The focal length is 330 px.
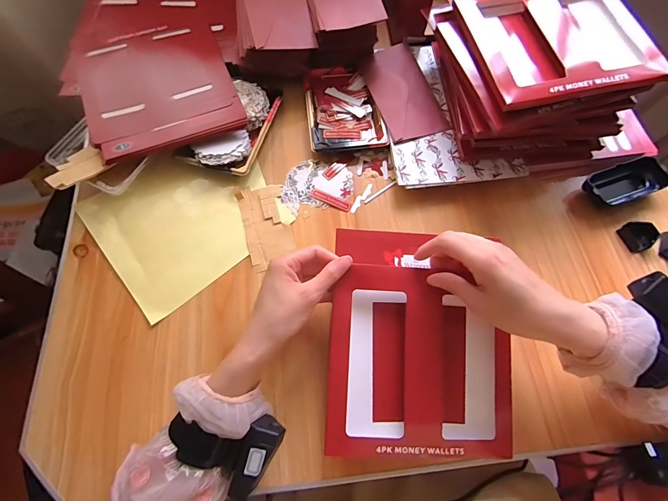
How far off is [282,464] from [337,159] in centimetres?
39.5

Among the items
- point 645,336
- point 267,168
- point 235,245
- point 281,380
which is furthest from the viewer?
point 267,168

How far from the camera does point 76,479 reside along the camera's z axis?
0.34 meters

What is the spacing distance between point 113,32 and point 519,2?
60.6 cm

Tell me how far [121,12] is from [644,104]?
5.273 feet

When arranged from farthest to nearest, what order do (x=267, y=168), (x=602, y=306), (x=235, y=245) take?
(x=267, y=168) → (x=235, y=245) → (x=602, y=306)

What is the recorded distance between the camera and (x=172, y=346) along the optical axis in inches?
15.42

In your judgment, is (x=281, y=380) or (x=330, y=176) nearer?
(x=281, y=380)

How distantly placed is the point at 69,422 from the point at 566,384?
1.833 feet

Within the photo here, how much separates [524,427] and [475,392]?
0.221ft

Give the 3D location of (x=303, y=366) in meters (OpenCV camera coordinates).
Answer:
(-0.036, 0.135, 0.382)

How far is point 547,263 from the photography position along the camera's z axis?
1.413 feet

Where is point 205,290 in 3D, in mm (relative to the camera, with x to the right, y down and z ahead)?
(-164, 51, 418)

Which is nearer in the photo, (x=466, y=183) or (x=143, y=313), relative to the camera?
(x=143, y=313)

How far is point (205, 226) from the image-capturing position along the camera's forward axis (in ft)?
1.48

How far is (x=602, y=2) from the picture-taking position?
1.357 ft

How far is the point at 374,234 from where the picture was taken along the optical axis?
384 millimetres

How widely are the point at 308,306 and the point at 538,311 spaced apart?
0.675 ft

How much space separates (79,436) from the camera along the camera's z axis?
35.7cm

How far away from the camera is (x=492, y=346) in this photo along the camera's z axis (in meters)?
0.35

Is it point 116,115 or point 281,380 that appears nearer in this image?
point 281,380

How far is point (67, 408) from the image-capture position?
0.37m

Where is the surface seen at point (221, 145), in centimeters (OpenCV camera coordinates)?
(-15.9, -14.9, 46.4)
